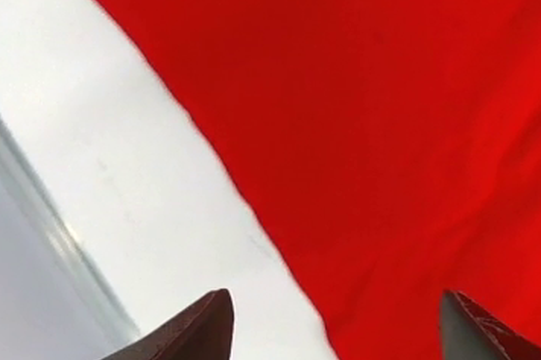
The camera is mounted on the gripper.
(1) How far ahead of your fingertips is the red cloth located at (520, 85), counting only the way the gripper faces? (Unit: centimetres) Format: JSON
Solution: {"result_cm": 16}
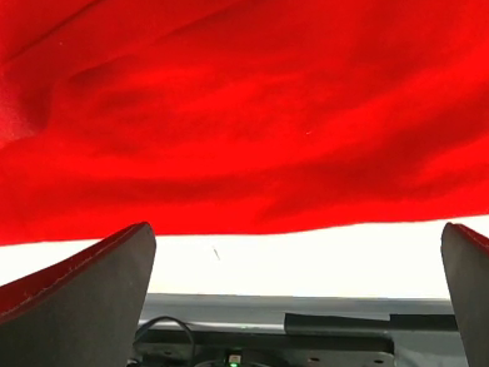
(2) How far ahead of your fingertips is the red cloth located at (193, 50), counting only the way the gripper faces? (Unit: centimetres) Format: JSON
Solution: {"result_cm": 3}
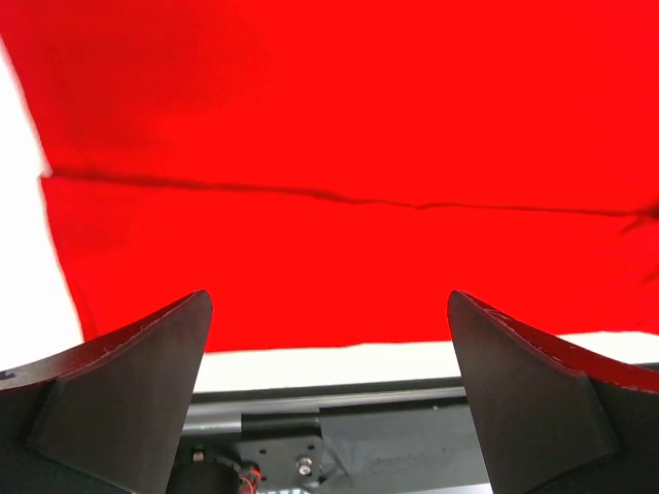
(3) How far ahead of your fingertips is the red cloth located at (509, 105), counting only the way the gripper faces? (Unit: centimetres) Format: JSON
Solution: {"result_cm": 12}
